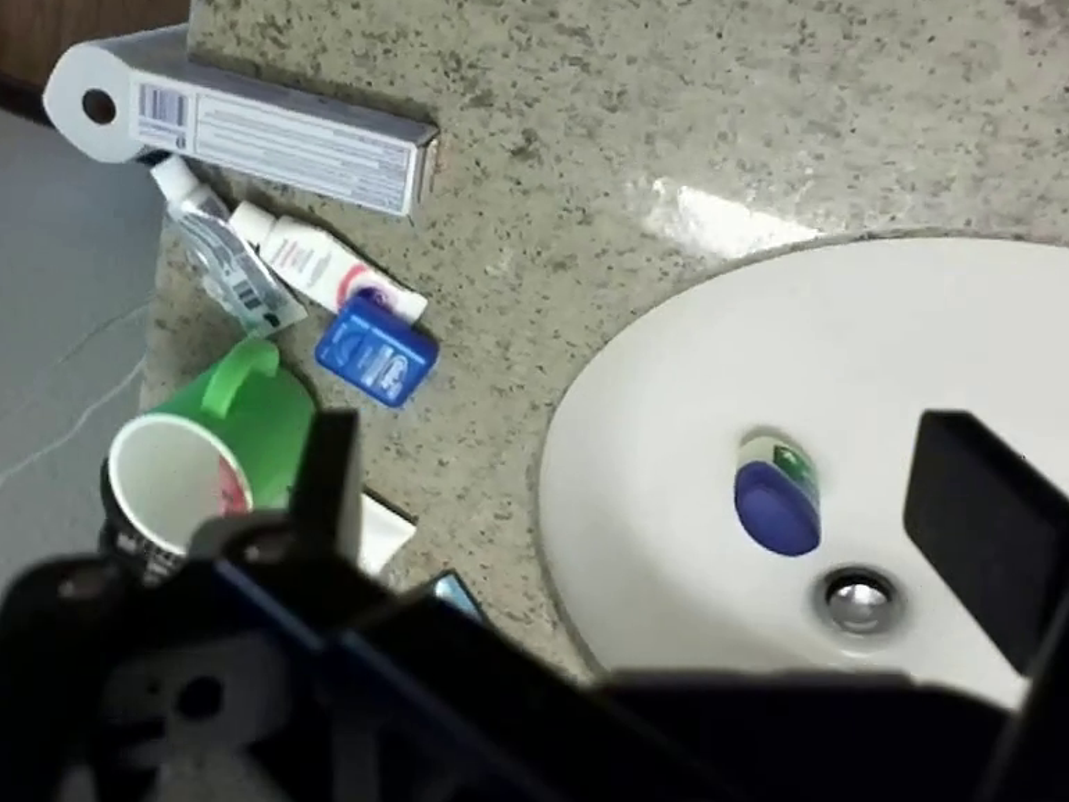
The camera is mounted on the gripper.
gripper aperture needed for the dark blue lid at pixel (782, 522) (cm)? My estimate is 3.0 centimeters.
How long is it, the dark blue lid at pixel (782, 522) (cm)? Roughly 4.6 centimeters.
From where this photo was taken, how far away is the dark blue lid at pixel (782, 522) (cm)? Looks like 45.2 centimeters.
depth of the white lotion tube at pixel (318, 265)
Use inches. It's roughly 19.3 inches from the lens.
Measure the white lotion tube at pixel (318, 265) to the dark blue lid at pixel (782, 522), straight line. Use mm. The distance is about 243 millimeters.
